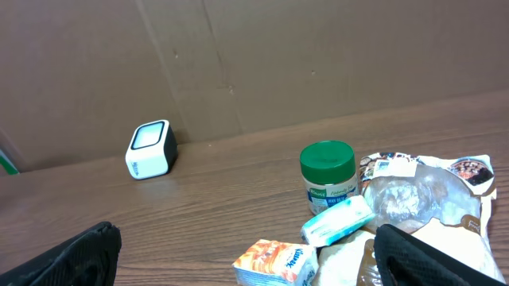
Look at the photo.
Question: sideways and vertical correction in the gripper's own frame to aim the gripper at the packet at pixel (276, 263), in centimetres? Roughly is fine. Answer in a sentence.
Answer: Aligning the claw with the packet at pixel (276, 263) in gripper coordinates takes 2 centimetres to the right and 13 centimetres down.

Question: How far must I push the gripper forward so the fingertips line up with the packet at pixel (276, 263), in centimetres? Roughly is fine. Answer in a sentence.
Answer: Depth-wise, along the approach, the packet at pixel (276, 263) lies in front of the fingers by 10 centimetres.

